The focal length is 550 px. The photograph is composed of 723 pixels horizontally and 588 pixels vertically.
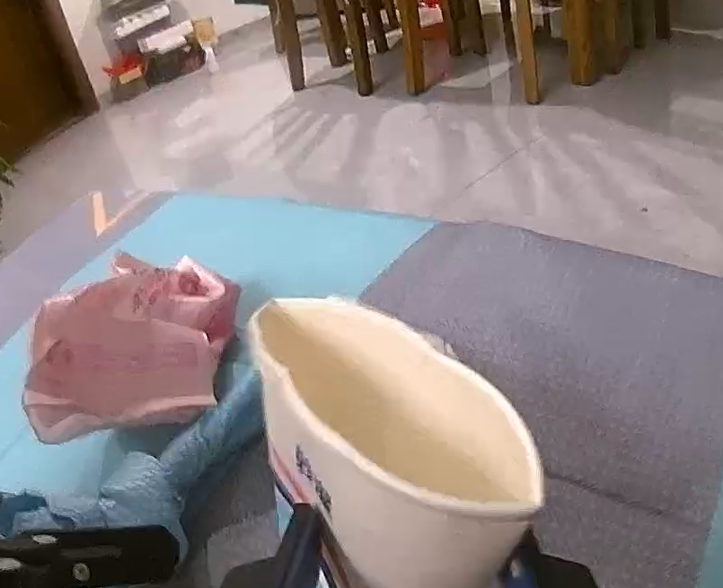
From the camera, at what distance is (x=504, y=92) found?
4.614 feet

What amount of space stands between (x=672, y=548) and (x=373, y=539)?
111 millimetres

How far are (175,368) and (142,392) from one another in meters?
0.02

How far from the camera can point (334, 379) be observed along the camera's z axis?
12.5 centimetres

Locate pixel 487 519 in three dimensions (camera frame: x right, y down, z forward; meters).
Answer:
(0.020, 0.035, 0.080)

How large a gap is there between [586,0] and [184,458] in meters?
1.47

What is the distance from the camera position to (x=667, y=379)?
188 mm

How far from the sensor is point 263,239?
1.108 feet

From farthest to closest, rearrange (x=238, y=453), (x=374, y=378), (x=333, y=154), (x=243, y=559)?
(x=333, y=154)
(x=238, y=453)
(x=243, y=559)
(x=374, y=378)

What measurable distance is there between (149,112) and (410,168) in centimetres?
179.0

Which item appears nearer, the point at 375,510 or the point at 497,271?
the point at 375,510

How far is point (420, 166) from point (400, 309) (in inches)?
36.32

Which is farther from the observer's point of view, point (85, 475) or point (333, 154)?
point (333, 154)

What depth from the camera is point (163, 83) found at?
2.95 metres

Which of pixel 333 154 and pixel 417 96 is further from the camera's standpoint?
pixel 417 96

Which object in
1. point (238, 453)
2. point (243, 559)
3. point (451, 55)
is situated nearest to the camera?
point (243, 559)

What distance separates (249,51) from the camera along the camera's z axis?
2.88 m

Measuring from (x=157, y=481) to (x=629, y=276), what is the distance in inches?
8.58

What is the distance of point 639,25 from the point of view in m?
1.59

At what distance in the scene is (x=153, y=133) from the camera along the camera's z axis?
203.1 cm

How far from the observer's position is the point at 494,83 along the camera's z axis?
1.48 metres

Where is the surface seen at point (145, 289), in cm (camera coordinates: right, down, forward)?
(-9.4, -0.4, 22.8)

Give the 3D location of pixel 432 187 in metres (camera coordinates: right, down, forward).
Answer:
(0.132, -0.206, 1.045)
